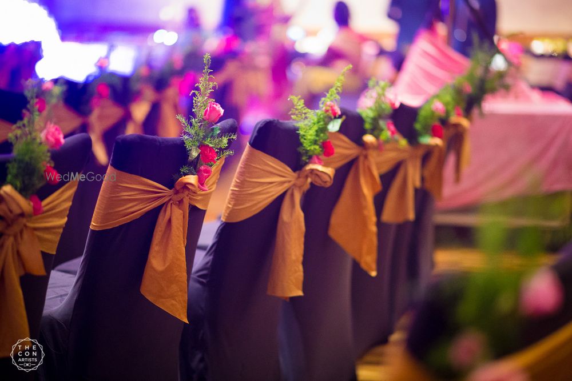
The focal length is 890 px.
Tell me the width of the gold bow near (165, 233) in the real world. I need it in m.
0.34
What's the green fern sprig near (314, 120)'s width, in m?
0.10
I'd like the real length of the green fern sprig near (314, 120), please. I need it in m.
0.27
